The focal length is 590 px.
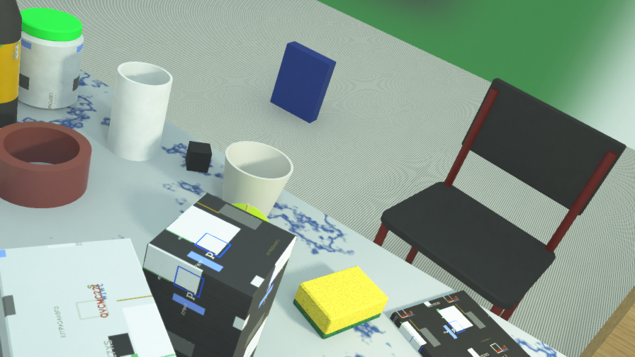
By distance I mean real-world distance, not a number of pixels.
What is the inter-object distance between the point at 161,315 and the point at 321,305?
0.785 ft

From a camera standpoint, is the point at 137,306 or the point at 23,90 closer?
the point at 137,306

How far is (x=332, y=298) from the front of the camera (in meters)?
0.602

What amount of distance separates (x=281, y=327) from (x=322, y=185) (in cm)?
204.6

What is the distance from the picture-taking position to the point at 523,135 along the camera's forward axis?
1782 mm

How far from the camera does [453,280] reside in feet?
7.661

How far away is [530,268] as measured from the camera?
5.552 ft

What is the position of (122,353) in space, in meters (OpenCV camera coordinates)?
(-0.078, 0.070, 0.234)

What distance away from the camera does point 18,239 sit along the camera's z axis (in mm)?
579

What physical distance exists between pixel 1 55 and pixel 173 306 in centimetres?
45.5

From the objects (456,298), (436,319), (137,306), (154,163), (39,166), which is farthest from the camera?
(154,163)

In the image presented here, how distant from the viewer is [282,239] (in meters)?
0.399

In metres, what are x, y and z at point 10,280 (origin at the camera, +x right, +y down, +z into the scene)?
(-0.129, 0.043, 0.247)

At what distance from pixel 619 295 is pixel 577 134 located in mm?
1290

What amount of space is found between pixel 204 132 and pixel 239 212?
235.9 centimetres

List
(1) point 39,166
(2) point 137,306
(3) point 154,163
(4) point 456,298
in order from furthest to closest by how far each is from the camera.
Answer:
(3) point 154,163 → (4) point 456,298 → (1) point 39,166 → (2) point 137,306

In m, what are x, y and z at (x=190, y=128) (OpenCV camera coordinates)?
(-0.582, -0.230, 2.699)

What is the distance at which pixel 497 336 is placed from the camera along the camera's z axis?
666 millimetres

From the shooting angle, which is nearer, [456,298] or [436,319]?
[436,319]

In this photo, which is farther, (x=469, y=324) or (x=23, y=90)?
(x=23, y=90)

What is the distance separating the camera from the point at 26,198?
0.615 meters

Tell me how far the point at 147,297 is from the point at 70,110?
0.619 meters

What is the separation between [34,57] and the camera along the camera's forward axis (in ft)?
2.427
